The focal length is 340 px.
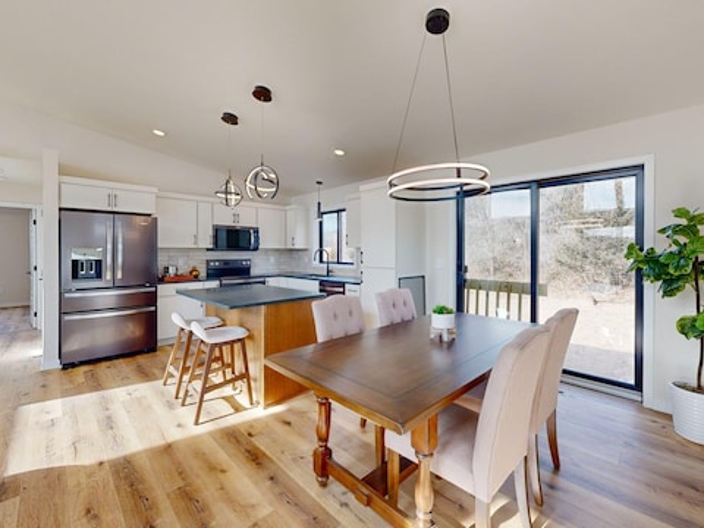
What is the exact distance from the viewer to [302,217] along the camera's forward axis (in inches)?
240

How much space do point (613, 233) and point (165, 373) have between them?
15.3 feet

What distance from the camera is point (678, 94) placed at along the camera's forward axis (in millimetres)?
2516

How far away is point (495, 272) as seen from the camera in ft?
13.0

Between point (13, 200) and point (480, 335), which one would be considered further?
point (13, 200)

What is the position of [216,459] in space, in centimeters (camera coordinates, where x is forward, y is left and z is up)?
(217, 88, -126)

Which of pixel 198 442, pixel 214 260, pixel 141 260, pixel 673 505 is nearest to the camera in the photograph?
pixel 673 505

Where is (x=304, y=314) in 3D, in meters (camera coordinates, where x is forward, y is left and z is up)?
(3.22, 0.46, -0.48)

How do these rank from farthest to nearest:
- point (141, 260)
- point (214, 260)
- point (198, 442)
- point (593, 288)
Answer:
point (214, 260)
point (141, 260)
point (593, 288)
point (198, 442)

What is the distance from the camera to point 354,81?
276cm

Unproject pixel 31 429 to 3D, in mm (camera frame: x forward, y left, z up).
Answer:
(2492, 2400, -1234)

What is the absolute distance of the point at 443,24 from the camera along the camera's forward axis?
2.02 metres

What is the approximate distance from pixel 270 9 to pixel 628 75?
97.1 inches

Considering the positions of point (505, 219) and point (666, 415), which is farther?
point (505, 219)

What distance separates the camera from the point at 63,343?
3753mm

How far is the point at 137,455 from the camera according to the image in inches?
86.4

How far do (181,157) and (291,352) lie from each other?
451 centimetres

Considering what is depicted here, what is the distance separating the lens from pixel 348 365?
168 cm

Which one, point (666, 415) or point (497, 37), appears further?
point (666, 415)

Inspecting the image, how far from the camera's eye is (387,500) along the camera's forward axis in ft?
5.51

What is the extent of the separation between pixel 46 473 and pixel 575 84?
4.35 meters

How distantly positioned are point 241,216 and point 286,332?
3.21 metres

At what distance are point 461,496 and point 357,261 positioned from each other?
3.68 metres
